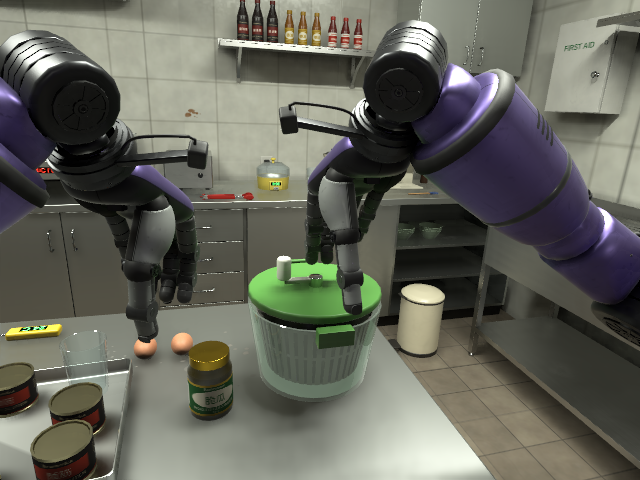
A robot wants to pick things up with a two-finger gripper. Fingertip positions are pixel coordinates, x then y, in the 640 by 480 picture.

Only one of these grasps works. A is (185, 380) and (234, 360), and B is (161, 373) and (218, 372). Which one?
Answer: A

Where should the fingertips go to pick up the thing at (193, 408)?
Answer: [[180, 371], [237, 365]]

